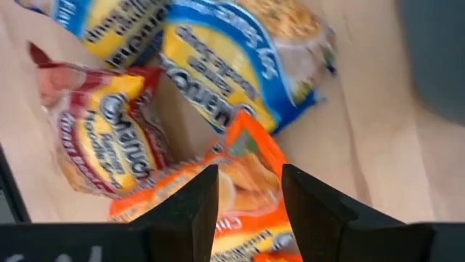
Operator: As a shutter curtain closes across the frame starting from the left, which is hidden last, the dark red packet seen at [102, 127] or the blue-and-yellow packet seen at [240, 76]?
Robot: the blue-and-yellow packet
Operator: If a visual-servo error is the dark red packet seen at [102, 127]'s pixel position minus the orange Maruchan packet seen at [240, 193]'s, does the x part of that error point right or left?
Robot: left
